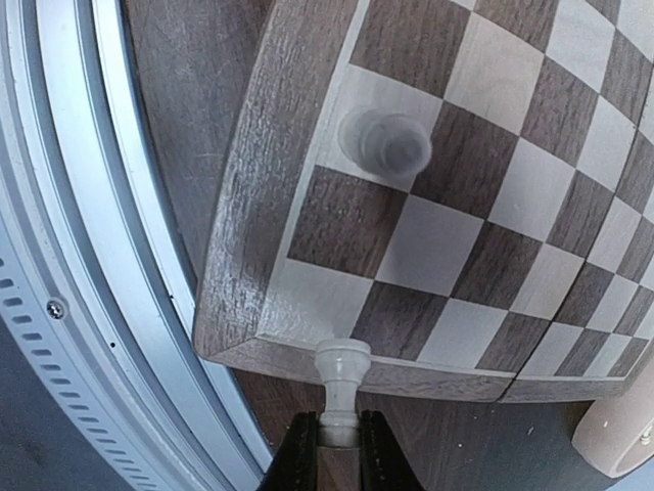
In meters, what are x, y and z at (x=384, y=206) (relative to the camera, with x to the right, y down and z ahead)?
(0.016, -0.011, 0.104)

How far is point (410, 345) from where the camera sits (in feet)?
0.412

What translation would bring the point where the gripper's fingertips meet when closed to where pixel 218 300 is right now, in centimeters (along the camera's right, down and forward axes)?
(-4.0, -3.5, 2.0)

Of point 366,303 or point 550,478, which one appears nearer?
point 366,303

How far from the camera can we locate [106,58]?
0.097 m

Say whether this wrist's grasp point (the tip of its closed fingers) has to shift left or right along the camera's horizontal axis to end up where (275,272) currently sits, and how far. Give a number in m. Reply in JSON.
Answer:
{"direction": "left", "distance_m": 0.020}

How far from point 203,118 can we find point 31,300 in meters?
0.130

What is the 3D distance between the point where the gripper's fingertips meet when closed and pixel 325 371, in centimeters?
1.9

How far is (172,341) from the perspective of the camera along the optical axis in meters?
0.143

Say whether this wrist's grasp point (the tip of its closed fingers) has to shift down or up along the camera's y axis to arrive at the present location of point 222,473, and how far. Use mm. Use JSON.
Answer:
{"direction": "down", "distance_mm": 100}

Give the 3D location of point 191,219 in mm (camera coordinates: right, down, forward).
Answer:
(-53, -9, 125)

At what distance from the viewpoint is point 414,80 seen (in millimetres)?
90

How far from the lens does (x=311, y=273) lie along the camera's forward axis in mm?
111

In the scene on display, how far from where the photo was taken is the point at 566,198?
10.8 cm

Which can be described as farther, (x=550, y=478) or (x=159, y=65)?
(x=550, y=478)

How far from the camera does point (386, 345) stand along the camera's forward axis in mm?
124

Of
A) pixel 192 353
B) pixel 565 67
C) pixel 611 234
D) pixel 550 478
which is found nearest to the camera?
pixel 565 67

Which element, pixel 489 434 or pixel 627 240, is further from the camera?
pixel 489 434

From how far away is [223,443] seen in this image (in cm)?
17.6

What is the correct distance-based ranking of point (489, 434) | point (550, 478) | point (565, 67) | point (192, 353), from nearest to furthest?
point (565, 67), point (192, 353), point (489, 434), point (550, 478)

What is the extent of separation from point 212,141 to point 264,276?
0.168 ft

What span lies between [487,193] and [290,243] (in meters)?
0.066

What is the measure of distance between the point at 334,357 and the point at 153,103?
105 millimetres

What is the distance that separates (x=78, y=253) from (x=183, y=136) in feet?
0.234

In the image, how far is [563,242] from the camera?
0.115 metres

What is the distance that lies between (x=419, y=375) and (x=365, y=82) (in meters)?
0.111

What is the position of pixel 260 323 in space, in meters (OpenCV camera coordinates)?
(-0.025, 0.028, 0.116)
